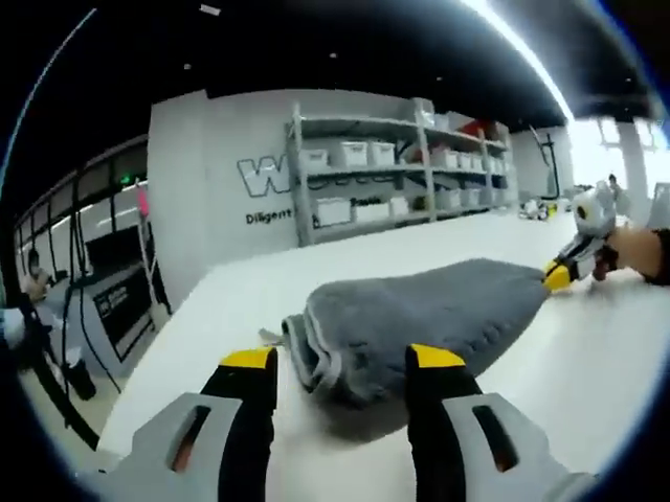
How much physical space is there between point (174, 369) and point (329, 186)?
8.602 feet

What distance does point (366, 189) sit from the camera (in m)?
2.827

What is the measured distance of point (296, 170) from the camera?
2349mm

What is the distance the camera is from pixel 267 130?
227.7 centimetres

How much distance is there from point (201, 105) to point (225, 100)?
0.320m

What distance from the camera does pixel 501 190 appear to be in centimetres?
342.1

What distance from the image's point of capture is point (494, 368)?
5.50 inches

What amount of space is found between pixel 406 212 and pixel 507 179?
3.068m

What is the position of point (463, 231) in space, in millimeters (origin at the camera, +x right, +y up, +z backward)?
(499, 74, -787)

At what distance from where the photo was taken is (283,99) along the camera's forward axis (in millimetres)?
2283

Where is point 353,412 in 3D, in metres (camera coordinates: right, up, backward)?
(0.011, -0.123, -0.135)

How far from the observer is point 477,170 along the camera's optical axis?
111.61 inches

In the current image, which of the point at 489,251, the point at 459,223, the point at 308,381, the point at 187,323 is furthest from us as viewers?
the point at 459,223

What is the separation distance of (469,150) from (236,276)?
14.294ft

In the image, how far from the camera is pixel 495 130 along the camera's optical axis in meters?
3.473

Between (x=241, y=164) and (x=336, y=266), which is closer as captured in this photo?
(x=336, y=266)

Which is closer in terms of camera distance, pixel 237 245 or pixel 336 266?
pixel 336 266

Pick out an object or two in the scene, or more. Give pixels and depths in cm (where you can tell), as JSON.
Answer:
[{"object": "table", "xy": [586, 346]}, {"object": "towel", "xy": [419, 314]}, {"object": "shelves", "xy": [398, 167], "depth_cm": 218.5}, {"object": "grey wall", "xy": [199, 167], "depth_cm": 192.6}]
